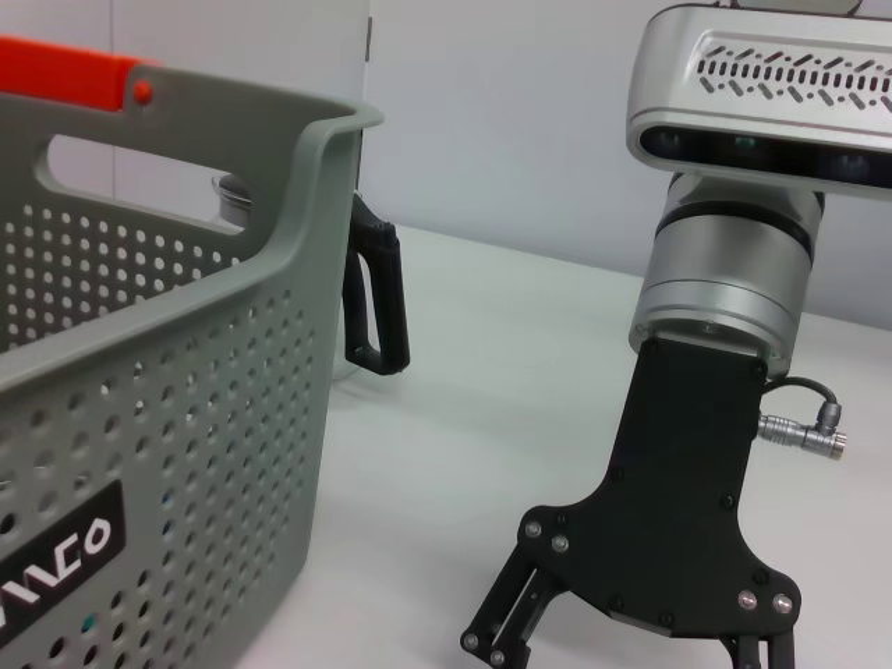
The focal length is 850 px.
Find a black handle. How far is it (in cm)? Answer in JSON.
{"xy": [372, 237], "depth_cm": 47.8}
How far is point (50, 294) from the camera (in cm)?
40.4
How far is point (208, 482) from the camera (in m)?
0.250
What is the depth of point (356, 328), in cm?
51.6
